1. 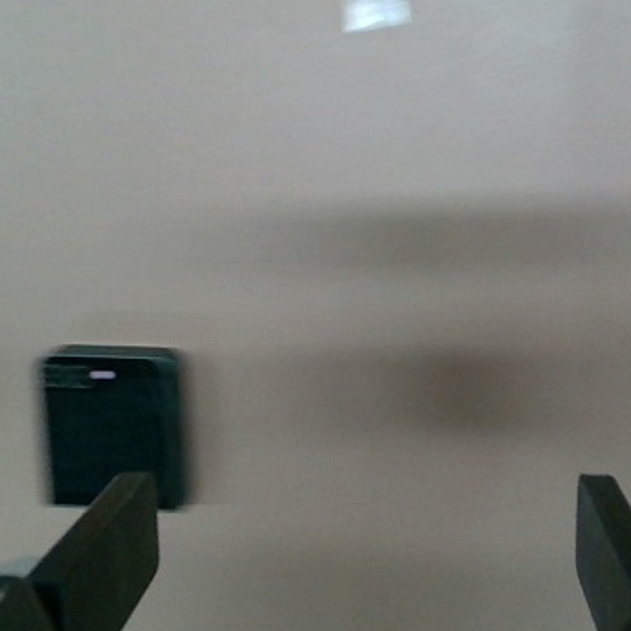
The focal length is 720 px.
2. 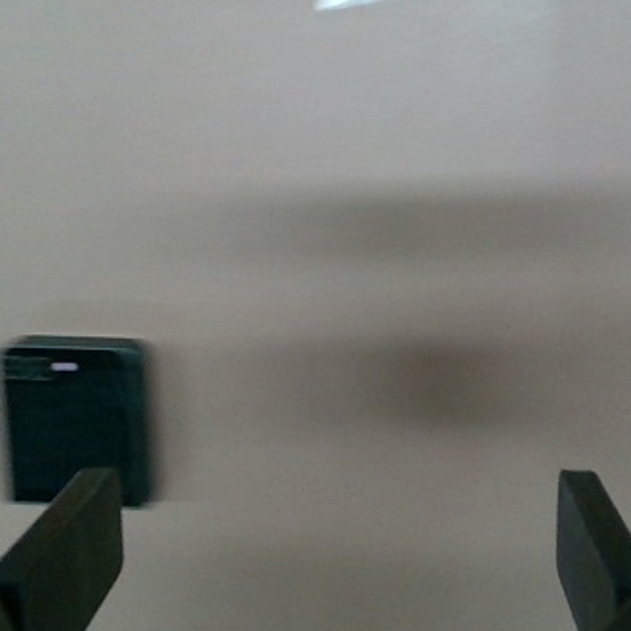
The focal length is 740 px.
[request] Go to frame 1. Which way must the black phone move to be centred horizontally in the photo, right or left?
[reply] Right.
